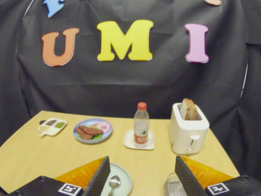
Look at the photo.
[INFO] sensor-to-small white divided dish at (52, 126) distance: 621 mm.
[INFO] sensor-to-pixel (222, 121) distance: 779 mm.
[INFO] sensor-to-pale green plate at (123, 187) distance: 312 mm.
[INFO] sensor-to-white toaster at (188, 131) distance: 401 mm.
[INFO] sensor-to-pixel (168, 26) distance: 668 mm.
[INFO] sensor-to-pixel (237, 150) distance: 630 mm.
